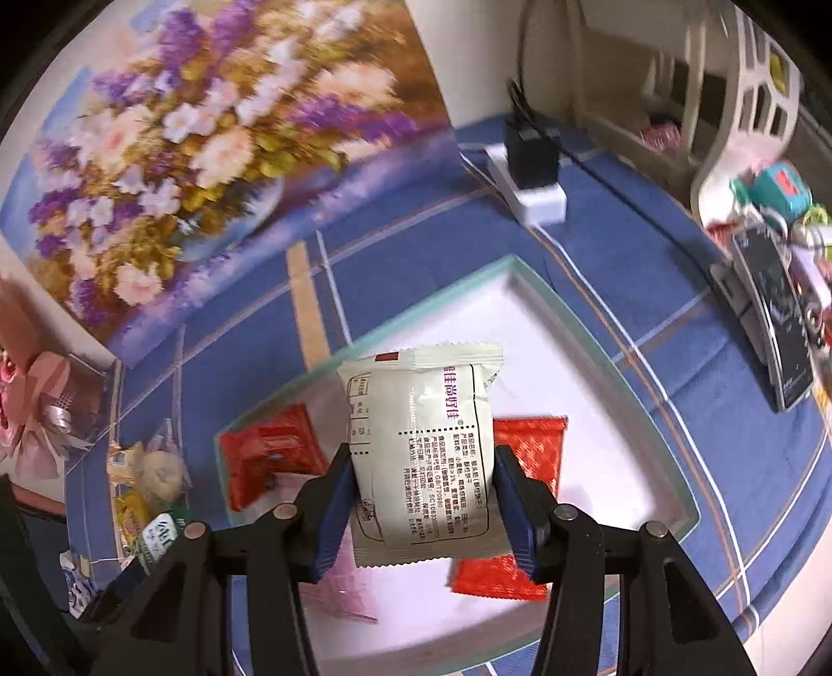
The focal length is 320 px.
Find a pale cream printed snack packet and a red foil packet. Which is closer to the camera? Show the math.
Pale cream printed snack packet: pixel (424, 447), depth ≈ 9.9 cm
Red foil packet: pixel (531, 453), depth ≈ 18.1 cm
Depths: 9.9 < 18.1
Answer: pale cream printed snack packet
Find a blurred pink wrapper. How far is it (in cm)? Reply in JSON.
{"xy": [338, 588], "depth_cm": 17.0}
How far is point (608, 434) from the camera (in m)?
0.184
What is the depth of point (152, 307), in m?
0.316
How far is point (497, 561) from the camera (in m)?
0.163
